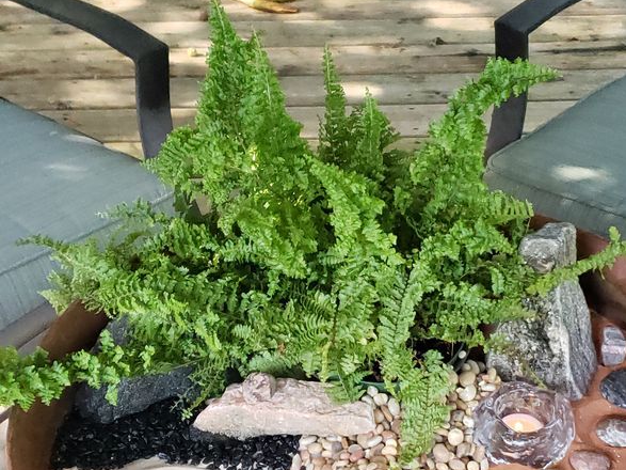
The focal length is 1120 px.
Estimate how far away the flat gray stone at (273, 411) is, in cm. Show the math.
Opposite edges: (194, 420), (374, 415)
Real size: about 17.2 cm
Apparent size = sqrt((374 - 194)^2 + (420 - 415)^2) = 180 px
Depth = focal length * real size / apparent size = 1120 * 17.2 / 180 = 107.0 cm
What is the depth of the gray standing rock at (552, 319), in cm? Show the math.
Opposite edges: (572, 225), (523, 381)
Real size: about 17.0 cm
Apparent size = sqrt((572 - 523)^2 + (381 - 225)^2) = 164 px
Depth = focal length * real size / apparent size = 1120 * 17.0 / 164 = 116.1 cm
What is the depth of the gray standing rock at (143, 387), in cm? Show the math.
Opposite edges: (105, 328), (191, 398)
Real size: about 11.4 cm
Apparent size = sqrt((191 - 105)^2 + (398 - 328)^2) = 111 px
Depth = focal length * real size / apparent size = 1120 * 11.4 / 111 = 115.0 cm
